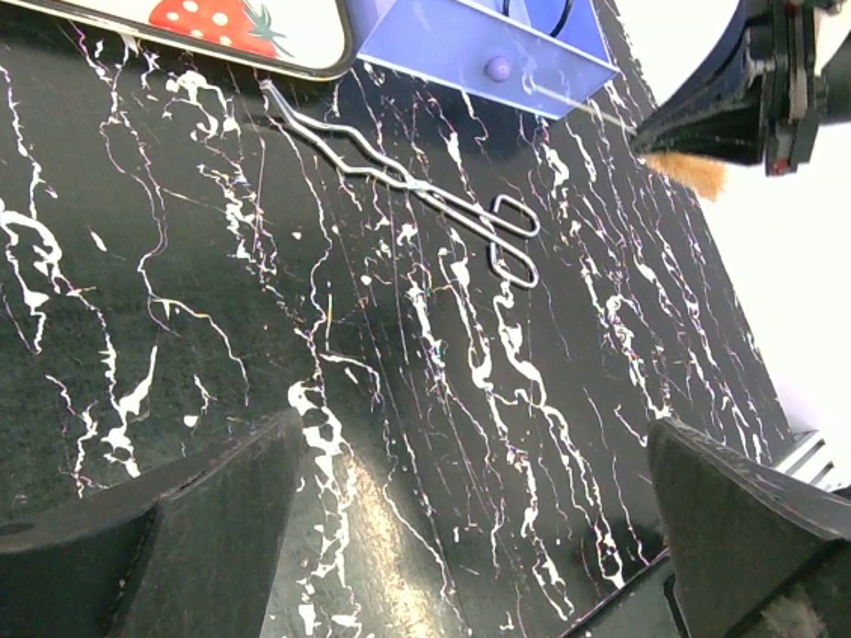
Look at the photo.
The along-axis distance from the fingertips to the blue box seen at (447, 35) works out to 36.8 centimeters.
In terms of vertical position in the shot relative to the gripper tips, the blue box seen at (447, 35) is further up.
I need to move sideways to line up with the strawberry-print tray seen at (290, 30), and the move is 12.8 centimeters left.
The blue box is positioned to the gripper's left.
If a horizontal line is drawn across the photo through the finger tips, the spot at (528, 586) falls below it.
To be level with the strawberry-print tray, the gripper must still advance 32.7 centimeters.
